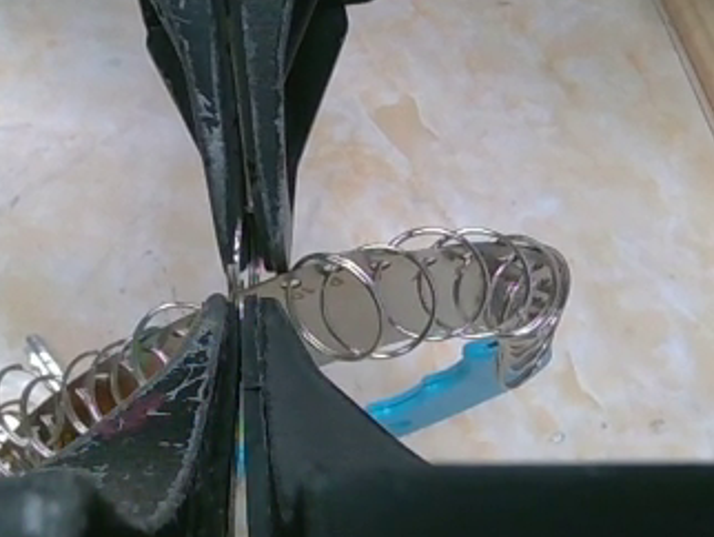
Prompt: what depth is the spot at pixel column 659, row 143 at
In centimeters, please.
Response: Approximately 47.9 cm.

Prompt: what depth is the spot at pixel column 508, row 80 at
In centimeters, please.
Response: Approximately 47.4 cm.

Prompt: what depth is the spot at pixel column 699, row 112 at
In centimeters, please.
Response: Approximately 50.4 cm.

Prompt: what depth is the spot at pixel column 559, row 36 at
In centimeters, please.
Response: Approximately 51.1 cm.

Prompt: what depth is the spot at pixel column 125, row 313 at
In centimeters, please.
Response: Approximately 32.8 cm.

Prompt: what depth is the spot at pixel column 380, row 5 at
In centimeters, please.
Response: Approximately 48.2 cm.

